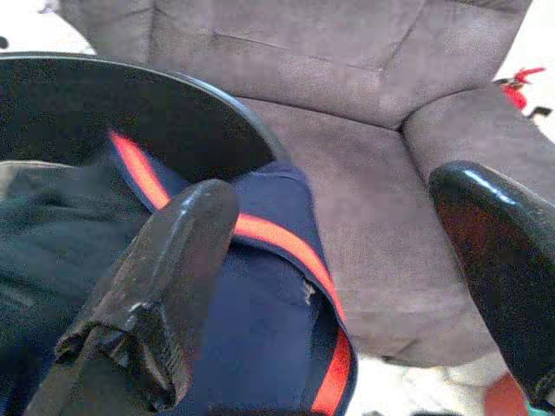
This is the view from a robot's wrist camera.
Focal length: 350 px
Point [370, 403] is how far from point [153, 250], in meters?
Roughly 0.946 meters.
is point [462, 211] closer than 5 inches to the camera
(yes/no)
Yes.
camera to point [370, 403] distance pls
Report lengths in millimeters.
I'd estimate 851 millimeters.
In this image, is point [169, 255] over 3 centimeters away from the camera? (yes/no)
Yes.
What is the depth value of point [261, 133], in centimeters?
I'd estimate 28.4 centimeters.
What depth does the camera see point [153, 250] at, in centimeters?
It's 6.6 centimeters away.
